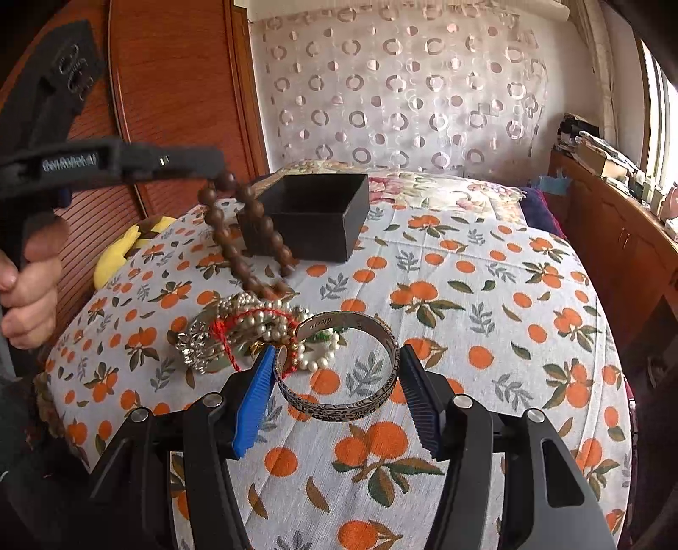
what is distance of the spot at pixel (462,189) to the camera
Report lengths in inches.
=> I'd estimate 42.6in.
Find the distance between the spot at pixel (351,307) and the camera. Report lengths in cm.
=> About 22.8cm from the camera.
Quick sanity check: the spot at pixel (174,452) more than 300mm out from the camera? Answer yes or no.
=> no
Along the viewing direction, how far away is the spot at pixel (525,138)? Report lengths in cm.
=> Approximately 136.5cm.
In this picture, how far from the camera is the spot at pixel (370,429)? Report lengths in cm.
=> Roughly 14.6cm.
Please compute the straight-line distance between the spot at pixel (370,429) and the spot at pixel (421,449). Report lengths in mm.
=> It's about 36mm.
